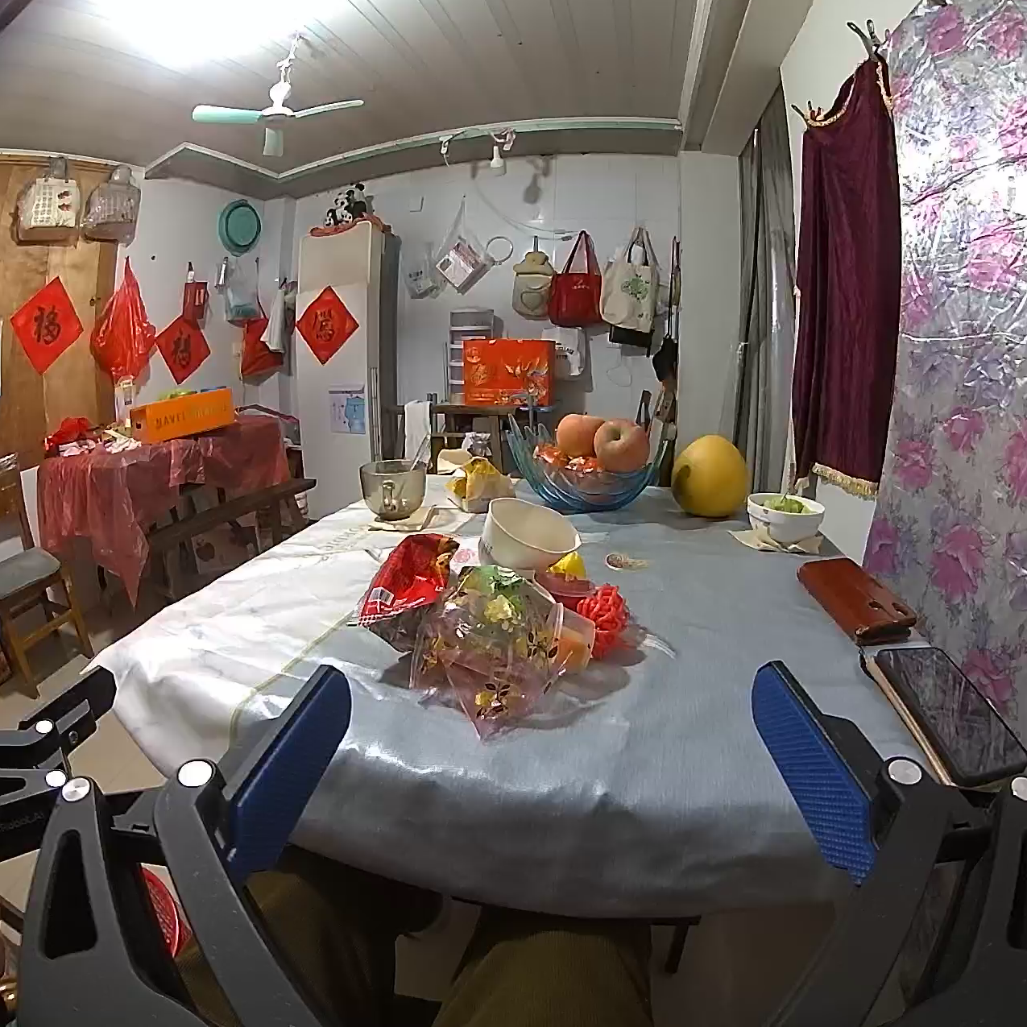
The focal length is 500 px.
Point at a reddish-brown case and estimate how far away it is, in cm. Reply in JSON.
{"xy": [852, 598], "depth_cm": 43.5}
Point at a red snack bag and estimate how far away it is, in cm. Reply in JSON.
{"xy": [412, 584], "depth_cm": 38.9}
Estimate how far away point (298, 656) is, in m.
0.36
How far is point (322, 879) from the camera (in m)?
0.27
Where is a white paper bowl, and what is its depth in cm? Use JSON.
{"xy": [522, 536], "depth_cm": 43.5}
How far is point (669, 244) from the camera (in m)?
2.27
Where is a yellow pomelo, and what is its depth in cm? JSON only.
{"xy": [710, 477], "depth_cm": 73.1}
